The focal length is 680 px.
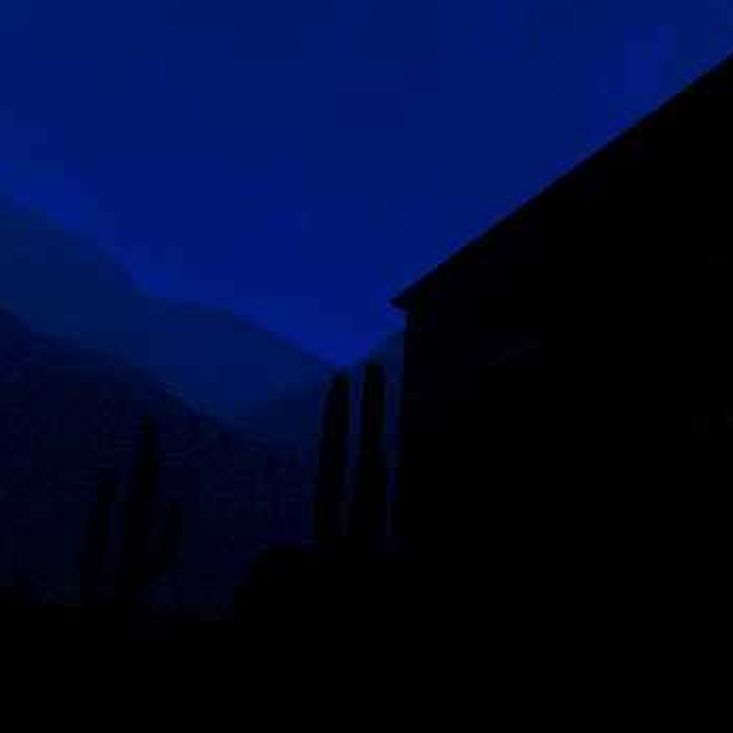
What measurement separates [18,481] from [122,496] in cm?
445

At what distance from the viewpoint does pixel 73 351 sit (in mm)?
48758

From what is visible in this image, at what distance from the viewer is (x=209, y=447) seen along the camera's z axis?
116 ft

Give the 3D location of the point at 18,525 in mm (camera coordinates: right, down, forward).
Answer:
(-14122, 6374, 25720)

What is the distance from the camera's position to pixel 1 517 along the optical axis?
25946 mm

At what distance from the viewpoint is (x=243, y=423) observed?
188ft

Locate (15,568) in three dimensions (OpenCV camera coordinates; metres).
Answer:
(-12.67, 7.21, 22.86)

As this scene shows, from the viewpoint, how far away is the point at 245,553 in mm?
30392

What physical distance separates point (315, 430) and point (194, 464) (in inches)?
693

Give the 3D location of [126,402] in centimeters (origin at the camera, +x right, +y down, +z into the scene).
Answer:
(-1282, 188, 3454)

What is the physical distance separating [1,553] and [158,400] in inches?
570

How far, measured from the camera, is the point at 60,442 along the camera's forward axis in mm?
30336

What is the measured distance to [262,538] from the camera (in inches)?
1263

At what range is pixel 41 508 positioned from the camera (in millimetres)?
26989

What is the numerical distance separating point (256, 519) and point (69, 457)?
938cm

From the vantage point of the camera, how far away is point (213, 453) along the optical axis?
115ft
